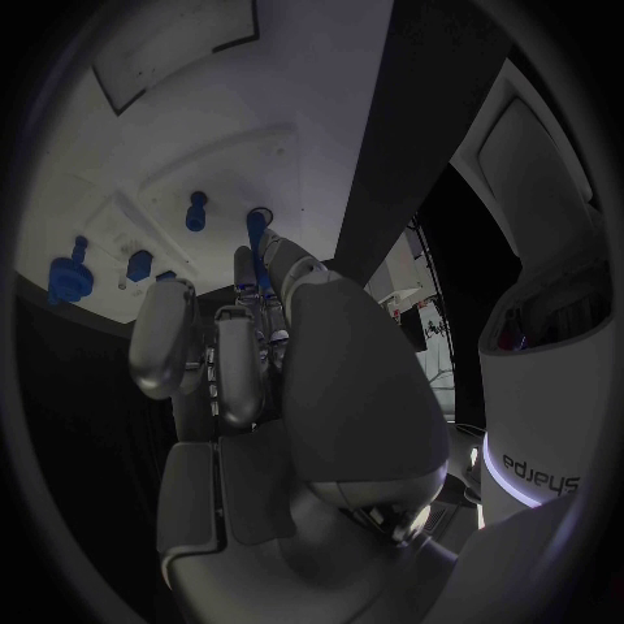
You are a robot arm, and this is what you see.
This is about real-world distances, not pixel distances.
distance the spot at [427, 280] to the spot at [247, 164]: 2828 millimeters
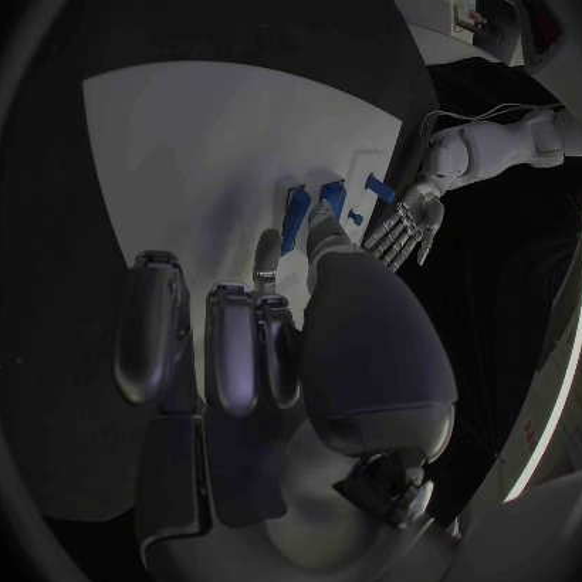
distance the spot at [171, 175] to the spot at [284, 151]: 91 millimeters
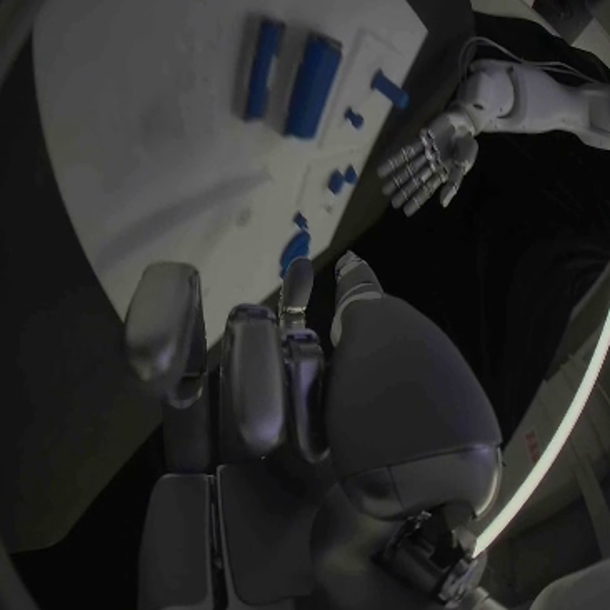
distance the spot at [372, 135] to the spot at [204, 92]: 270 millimeters
